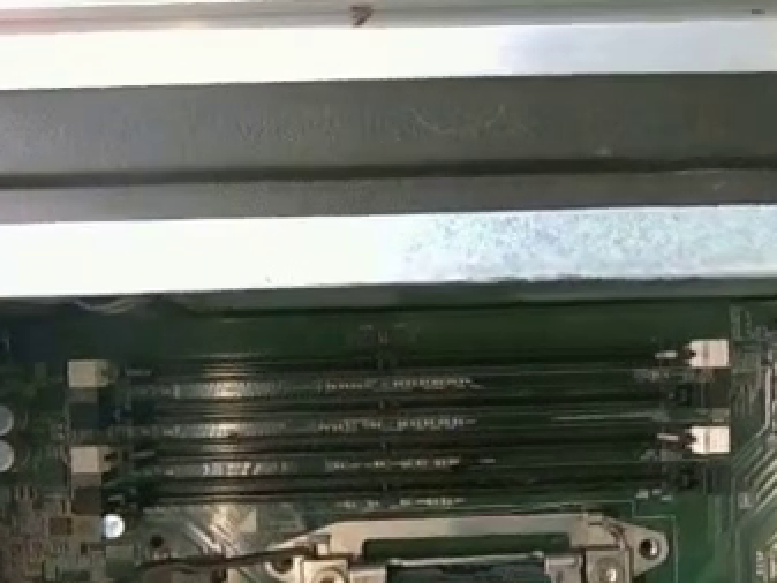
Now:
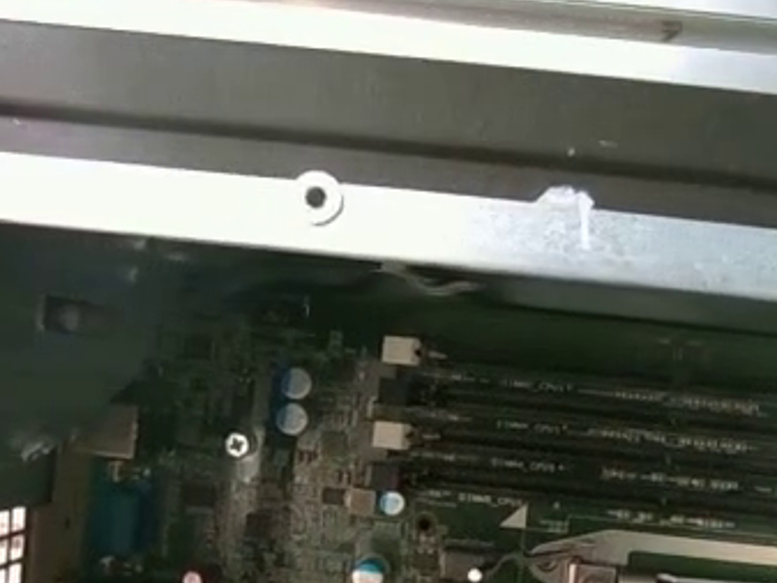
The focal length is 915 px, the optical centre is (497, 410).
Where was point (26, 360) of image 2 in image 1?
out of view
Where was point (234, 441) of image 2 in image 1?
out of view
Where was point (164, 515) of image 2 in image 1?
out of view
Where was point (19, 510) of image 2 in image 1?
out of view
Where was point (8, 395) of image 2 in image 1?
out of view
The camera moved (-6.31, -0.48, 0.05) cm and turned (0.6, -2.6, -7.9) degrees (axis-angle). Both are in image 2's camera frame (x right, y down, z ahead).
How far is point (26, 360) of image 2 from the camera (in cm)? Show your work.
Same point in image 1: out of view, so can't triangulate
Depth by eye: about 14.8 cm
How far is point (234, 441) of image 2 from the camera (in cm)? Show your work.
Same point in image 1: out of view, so can't triangulate
Depth by eye: about 23.8 cm
